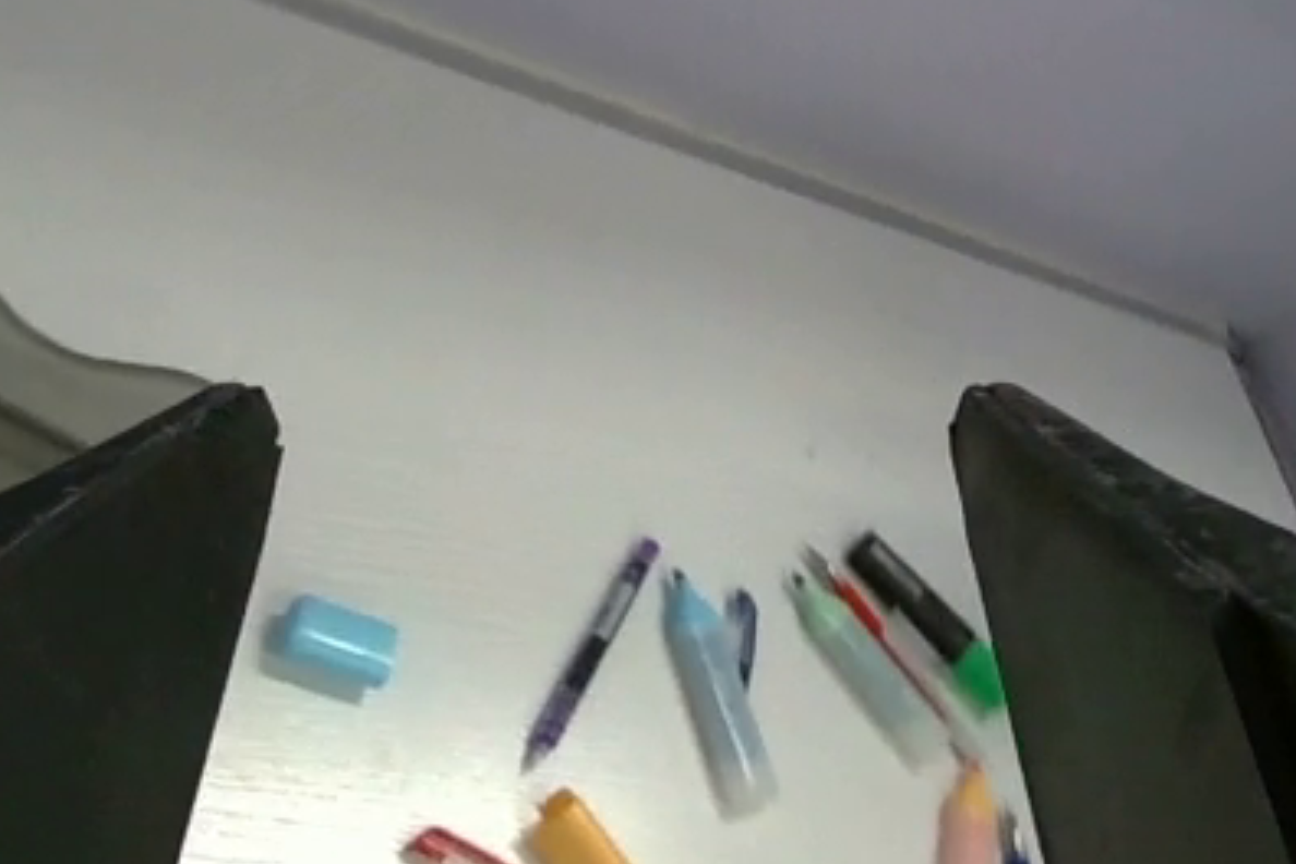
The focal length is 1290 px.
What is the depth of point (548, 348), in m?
0.609
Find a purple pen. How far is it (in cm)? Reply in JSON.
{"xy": [554, 721], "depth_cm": 49.1}
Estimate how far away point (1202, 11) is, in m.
0.769
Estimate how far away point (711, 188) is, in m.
0.754
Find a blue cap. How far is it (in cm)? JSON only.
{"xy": [335, 639], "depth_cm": 45.1}
